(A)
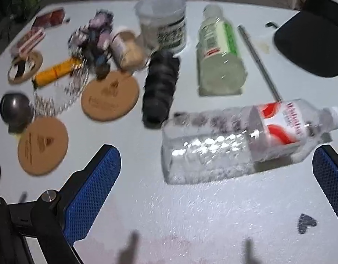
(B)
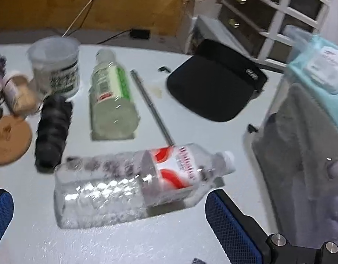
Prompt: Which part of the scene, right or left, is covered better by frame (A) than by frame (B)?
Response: left

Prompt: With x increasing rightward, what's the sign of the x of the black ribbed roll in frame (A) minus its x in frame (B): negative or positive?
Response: positive

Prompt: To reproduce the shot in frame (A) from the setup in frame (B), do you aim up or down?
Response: down

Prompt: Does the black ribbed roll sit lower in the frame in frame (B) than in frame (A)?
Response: yes

